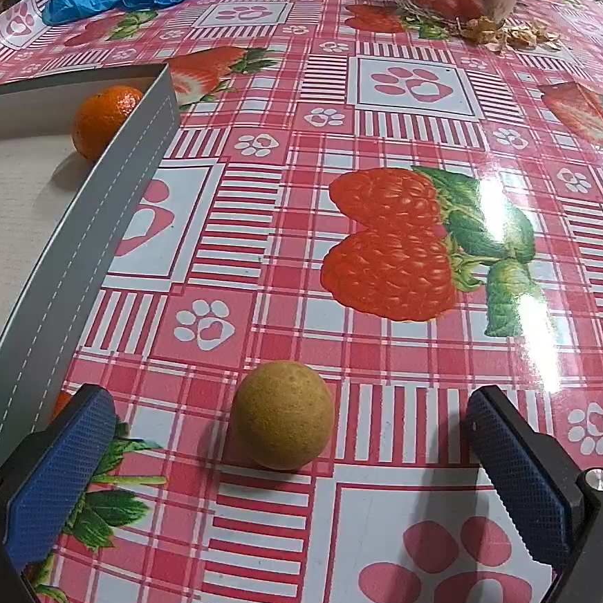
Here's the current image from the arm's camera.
> If I push the grey-walled tray located at (91, 244) from its left side, will it move toward the centre or away from the centre of the photo?
toward the centre
> In a list sorted by decreasing x-coordinate, would an object exactly at the image centre come before or after the grey-walled tray located at (91, 244)?
before
